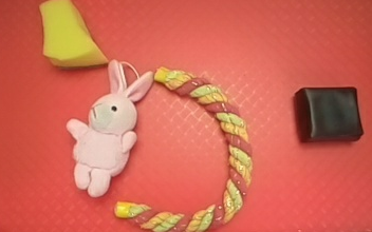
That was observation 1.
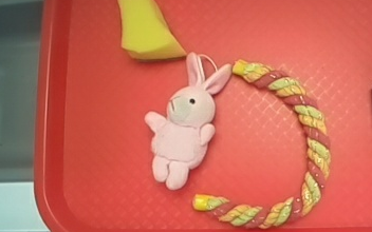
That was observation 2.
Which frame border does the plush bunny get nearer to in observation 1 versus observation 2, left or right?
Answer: Left
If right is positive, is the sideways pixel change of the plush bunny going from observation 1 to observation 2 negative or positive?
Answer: Positive
